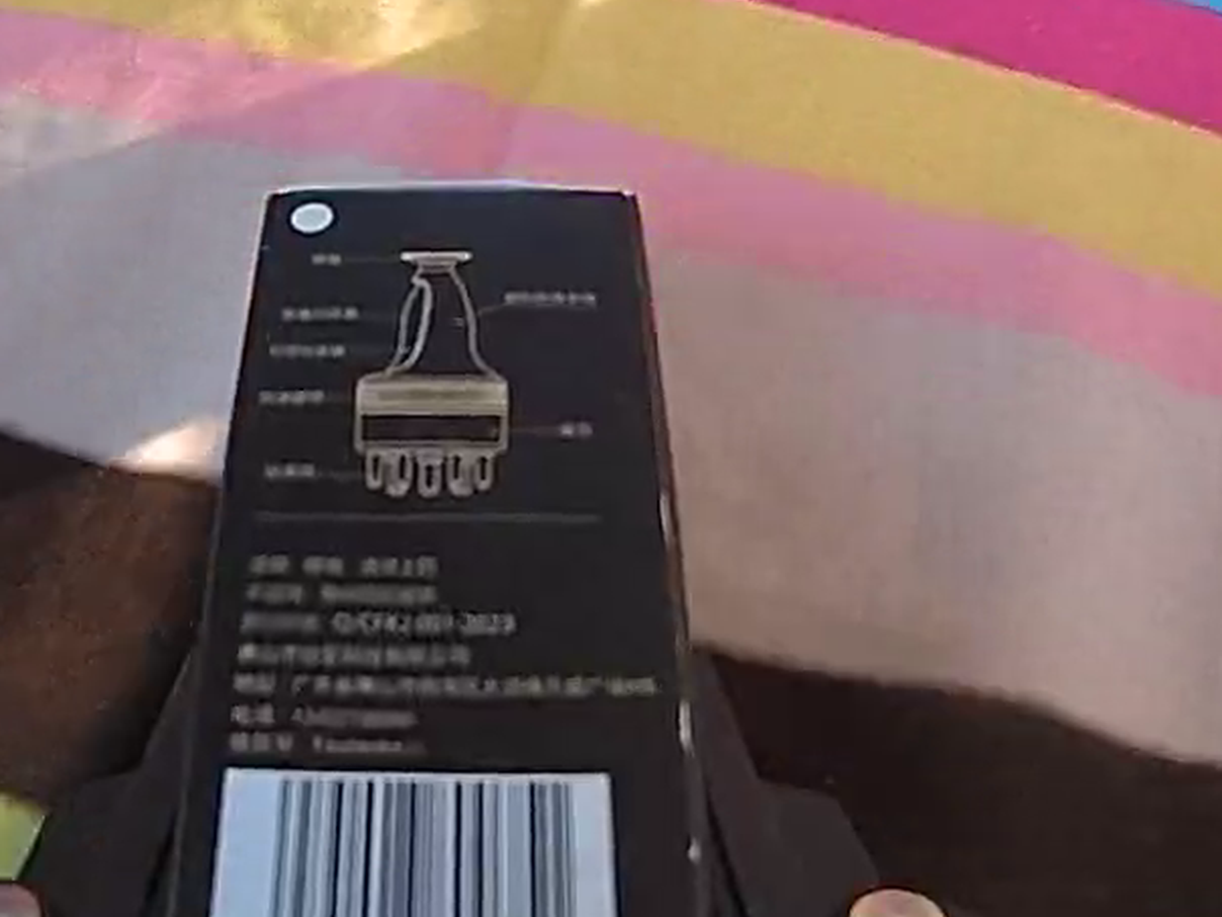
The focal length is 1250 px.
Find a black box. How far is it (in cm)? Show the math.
Pixel: (452, 598)
Endpoints: (205, 615), (687, 648)
Span in the image = √((687 - 205)² + (648 - 615)²) = 483 px
Physical span ≈ 3.7 cm
Depth = focal length · physical span / span in the image = 1250 · 3.7 / 483 = 9.6 cm
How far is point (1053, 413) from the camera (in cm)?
15.7
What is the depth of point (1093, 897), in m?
0.115
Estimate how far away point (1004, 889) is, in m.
0.116
